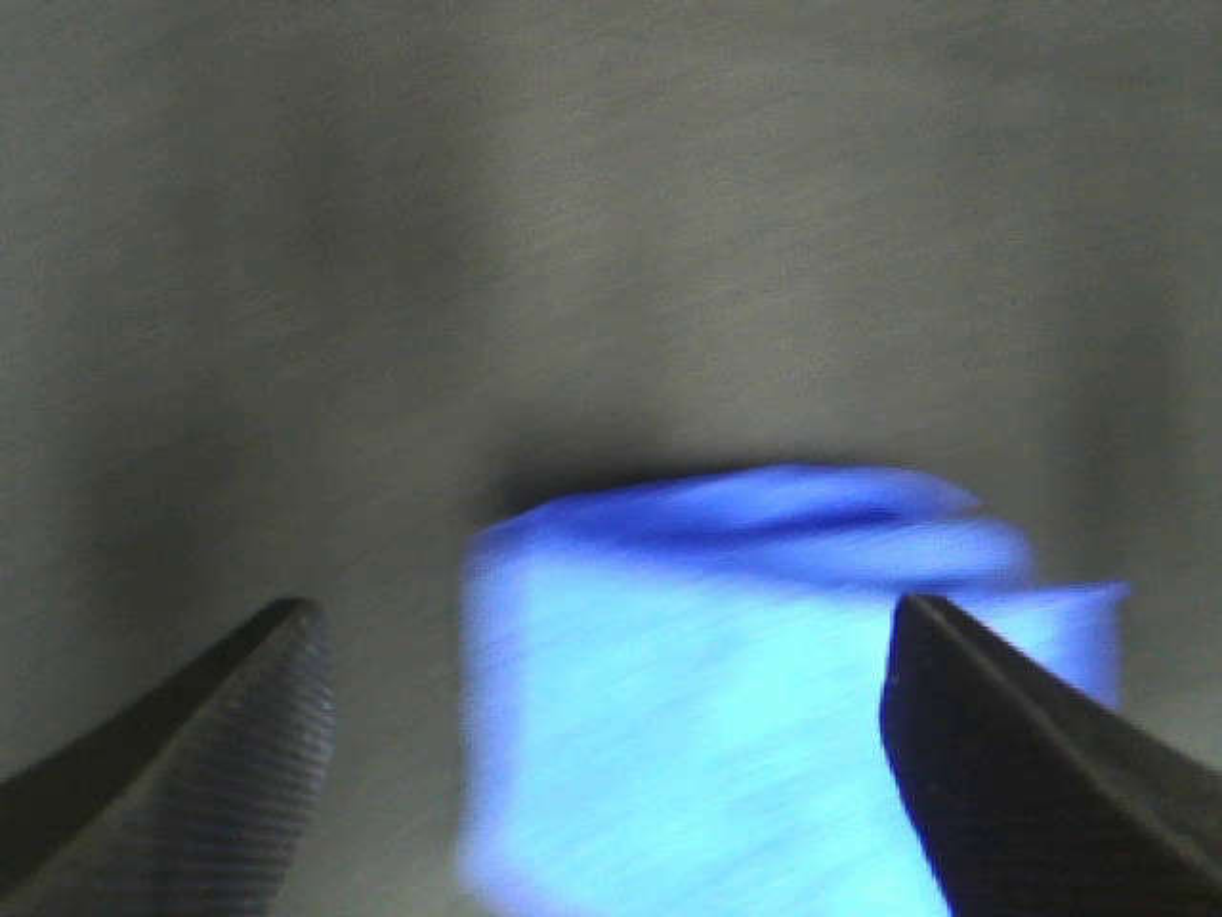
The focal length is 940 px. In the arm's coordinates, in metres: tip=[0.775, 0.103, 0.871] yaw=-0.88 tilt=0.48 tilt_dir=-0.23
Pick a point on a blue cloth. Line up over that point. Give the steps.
Blue cloth: at (676, 640)
Going straight down, the gripper lands at: (396, 498)
Offset right in the image: about 0.077 m
Offset up in the image: about -0.043 m
Image right, in the arm's axes = (cos(yaw), sin(yaw)) = (cos(-0.88), sin(-0.88)) = (0.637, -0.771)
Image up, in the arm's axes = (-sin(yaw), cos(yaw)) = (0.771, 0.637)
Move = offset right * image right + offset up * image up = 0.077 * (0.637, -0.771) + (-0.043) * (0.771, 0.637) = (0.016, -0.087) m
New position = tip + move = (0.775, 0.103) + (0.016, -0.087) = (0.791, 0.016) m
Length of the move = sqrt(0.016^2 + (-0.087)^2) = 0.088 m
Lined up already (within 0.02 m)? 0.088 >= 0.02, so no
